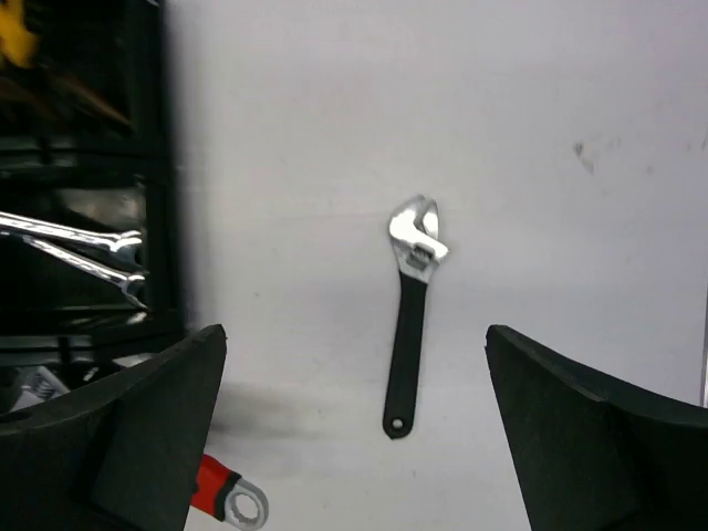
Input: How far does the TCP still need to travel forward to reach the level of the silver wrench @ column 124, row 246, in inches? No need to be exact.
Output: I'd say 5 in.
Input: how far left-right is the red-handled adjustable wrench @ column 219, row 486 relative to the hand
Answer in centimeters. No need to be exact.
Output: 9 cm to the left to line up with the red-handled adjustable wrench @ column 219, row 486.
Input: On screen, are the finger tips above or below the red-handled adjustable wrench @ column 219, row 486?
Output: The finger tips appear above the red-handled adjustable wrench @ column 219, row 486 in the camera image.
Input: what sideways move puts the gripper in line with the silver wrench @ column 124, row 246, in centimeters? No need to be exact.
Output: 16 cm to the left, more or less.
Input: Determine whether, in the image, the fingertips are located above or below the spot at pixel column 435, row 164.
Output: The fingertips appear below the spot at pixel column 435, row 164 in the image.
